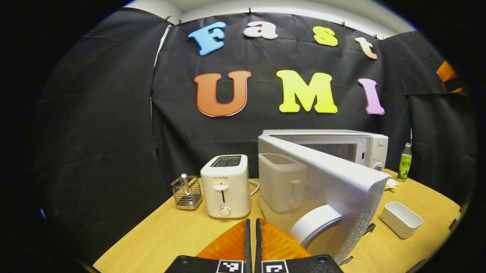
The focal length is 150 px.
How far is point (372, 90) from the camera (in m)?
0.677
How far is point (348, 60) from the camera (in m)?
0.659
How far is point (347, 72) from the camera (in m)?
0.680
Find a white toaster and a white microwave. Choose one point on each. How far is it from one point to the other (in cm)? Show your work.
White toaster: pixel (224, 173), depth ~ 34.5 cm
White microwave: pixel (356, 145), depth ~ 37.6 cm
Gap in the image plane ~ 37.8 cm
Depth gap = 37.6 - 34.5 = 3.1 cm
Straight-line distance = sqrt(gap in the image plane**2 + depth gap**2) = sqrt(37.8**2 + 3.1**2) = 37.9 cm
